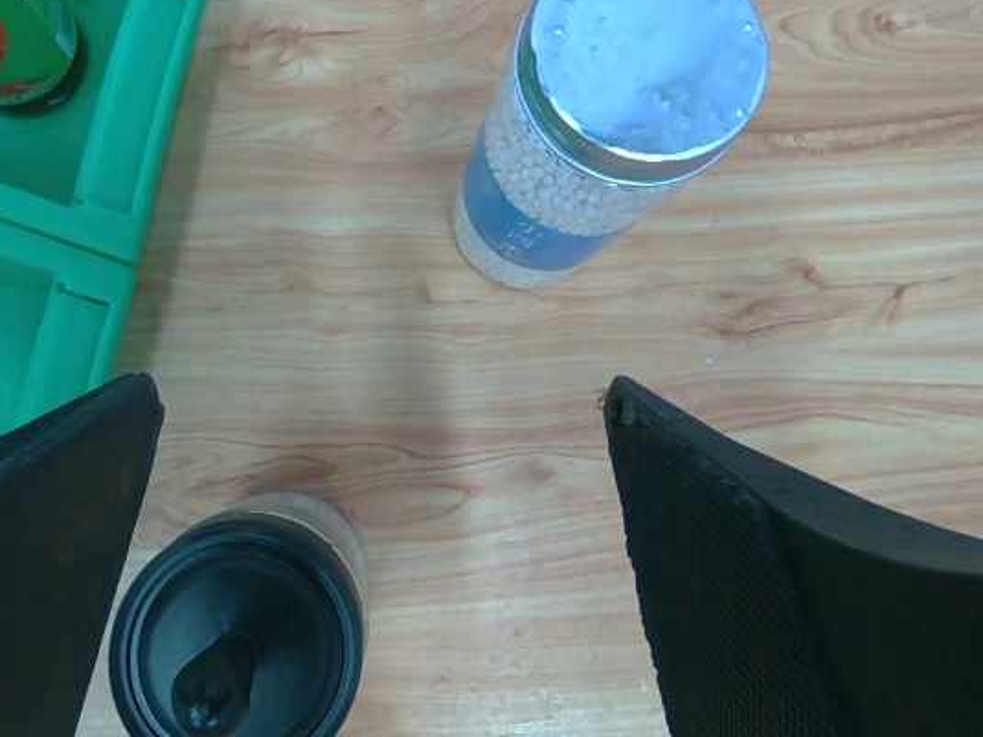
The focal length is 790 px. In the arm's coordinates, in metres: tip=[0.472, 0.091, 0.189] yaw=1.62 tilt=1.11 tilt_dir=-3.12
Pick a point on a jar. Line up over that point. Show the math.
Jar: at (631, 92)
Spot straight below the gripper: (373, 442)
Offset right in the picture ≈ 0.059 m
Offset up in the picture ≈ 0.070 m
Picture right, in the arm's axes = (cos(yaw), sin(yaw)) = (cos(1.62), sin(1.62)) = (-0.049, 0.999)
Picture up, in the arm's axes = (-sin(yaw), cos(yaw)) = (-0.999, -0.049)
Move = offset right × picture right + offset up × picture up = 0.059 × (-0.049, 0.999) + 0.070 × (-0.999, -0.049) = (-0.073, 0.056) m
Target = tip + move = (0.472, 0.091) + (-0.073, 0.056) = (0.399, 0.147) m
Distance to move = √((-0.073)² + 0.056²) = 0.092 m
Lined up to begin with (within 0.02 m)? 0.092 ≥ 0.02, so no
